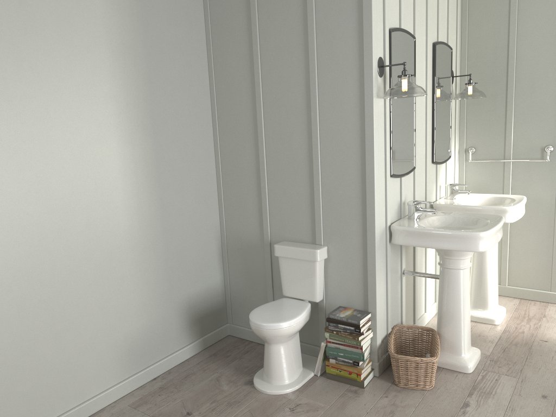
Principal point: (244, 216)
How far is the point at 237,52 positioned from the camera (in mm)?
3108

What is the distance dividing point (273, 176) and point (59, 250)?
4.51 ft

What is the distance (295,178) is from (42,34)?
1602 millimetres

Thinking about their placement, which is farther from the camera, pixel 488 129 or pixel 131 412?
pixel 488 129

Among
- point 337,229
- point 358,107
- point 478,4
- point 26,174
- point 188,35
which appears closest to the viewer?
point 26,174

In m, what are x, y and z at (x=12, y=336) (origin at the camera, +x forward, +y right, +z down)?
(2.31, -1.12, 0.58)

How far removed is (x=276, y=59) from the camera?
294cm

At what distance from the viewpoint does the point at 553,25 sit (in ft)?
11.5

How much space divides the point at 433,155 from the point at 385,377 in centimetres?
160

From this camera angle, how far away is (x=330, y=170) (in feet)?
9.34

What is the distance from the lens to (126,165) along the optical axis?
2.78 metres

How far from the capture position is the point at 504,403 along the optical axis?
8.36 feet

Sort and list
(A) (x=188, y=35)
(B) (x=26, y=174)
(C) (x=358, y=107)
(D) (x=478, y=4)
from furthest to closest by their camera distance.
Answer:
1. (D) (x=478, y=4)
2. (A) (x=188, y=35)
3. (C) (x=358, y=107)
4. (B) (x=26, y=174)

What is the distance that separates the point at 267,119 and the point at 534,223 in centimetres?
237

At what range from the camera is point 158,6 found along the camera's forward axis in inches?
114

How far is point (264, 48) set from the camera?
2972 millimetres

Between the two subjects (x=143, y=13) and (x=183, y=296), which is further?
(x=183, y=296)

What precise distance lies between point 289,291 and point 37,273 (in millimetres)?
1493

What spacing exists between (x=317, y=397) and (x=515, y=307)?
2038mm

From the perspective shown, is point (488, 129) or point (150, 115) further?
point (488, 129)

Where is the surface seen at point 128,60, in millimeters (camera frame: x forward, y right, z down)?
(2750, -661, -891)

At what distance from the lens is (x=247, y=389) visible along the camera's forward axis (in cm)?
285

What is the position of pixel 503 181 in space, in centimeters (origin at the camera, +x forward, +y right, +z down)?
(388, 209, -28)
